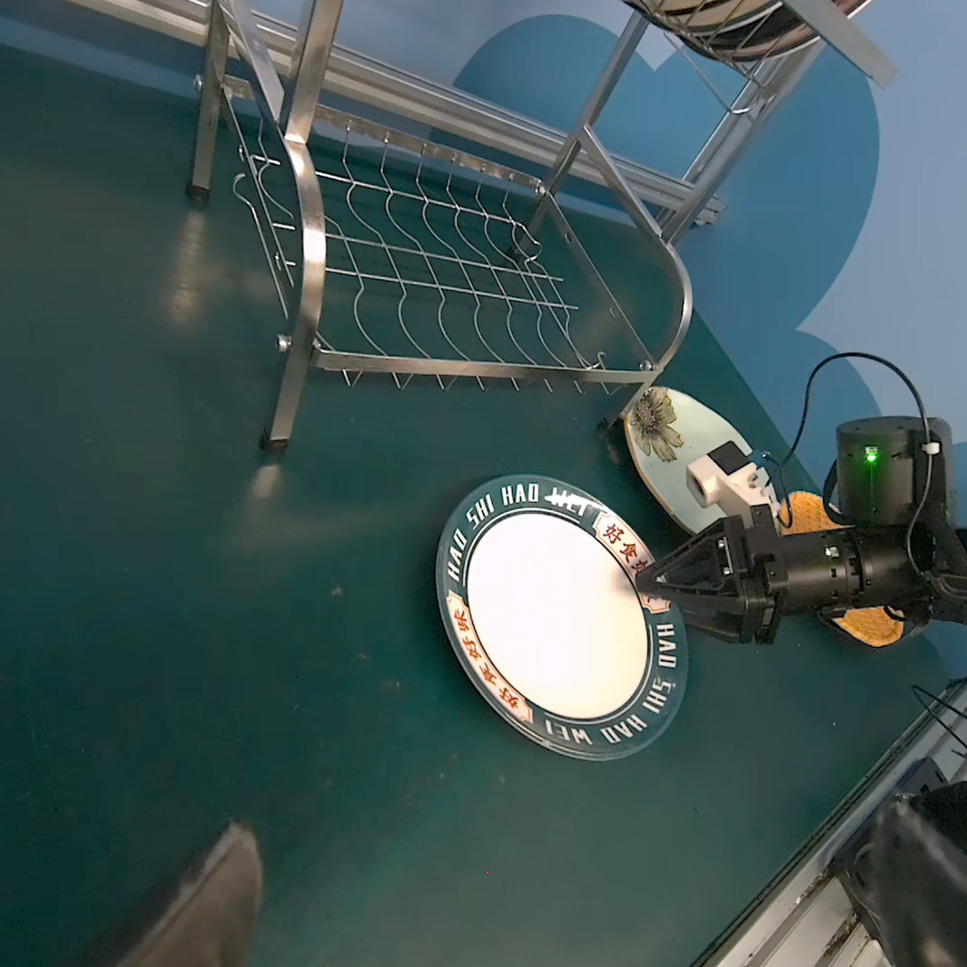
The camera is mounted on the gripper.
How far are the gripper fingertips from the lettered plate at (x=568, y=648) (centimetres)? Roughly is fine. Spell it out. -> thirty-two centimetres
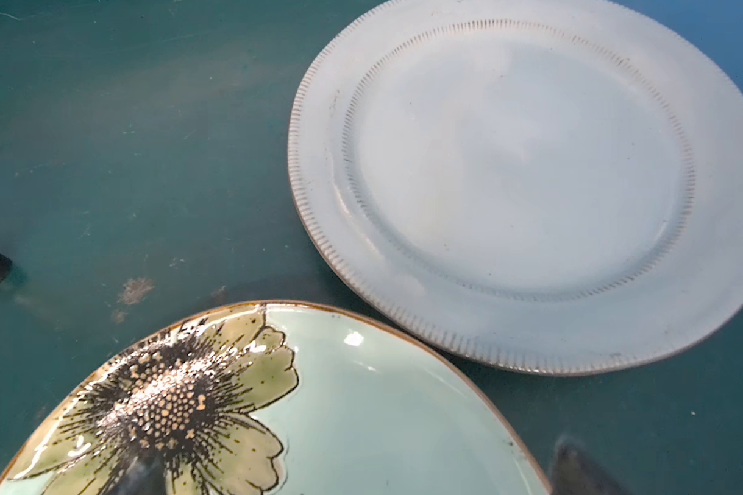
How far are the gripper fingertips from the plain pale plate at (x=533, y=168) (centimetres)? Roughly is fine. Spell it out. -> seventeen centimetres
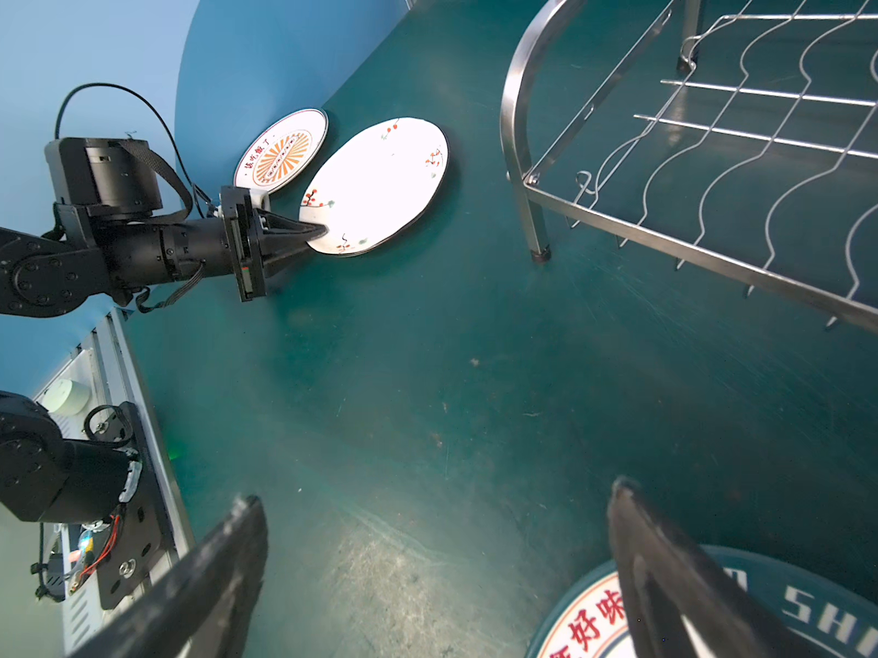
How far are the gripper fingertips from the white plate at (x=372, y=190) (centimetres)? Roughly is fine. Spell it out. -> forty centimetres
